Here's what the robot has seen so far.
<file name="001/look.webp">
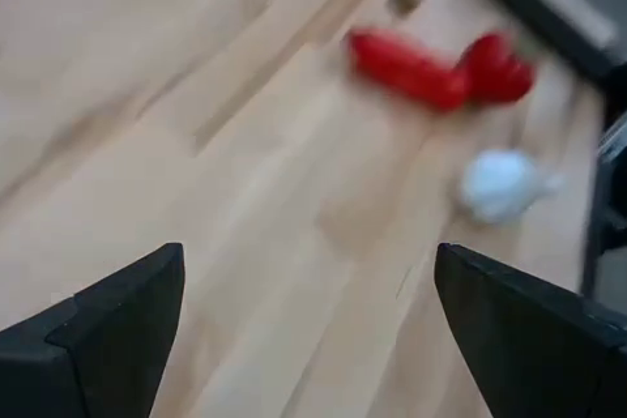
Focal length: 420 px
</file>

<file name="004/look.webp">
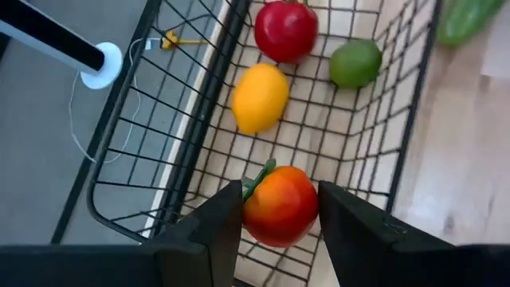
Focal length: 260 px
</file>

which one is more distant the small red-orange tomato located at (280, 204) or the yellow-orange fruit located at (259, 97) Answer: yellow-orange fruit
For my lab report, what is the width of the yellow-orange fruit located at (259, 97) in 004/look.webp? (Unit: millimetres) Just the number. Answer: 59
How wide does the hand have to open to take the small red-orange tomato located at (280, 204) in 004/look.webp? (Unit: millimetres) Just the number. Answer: 28
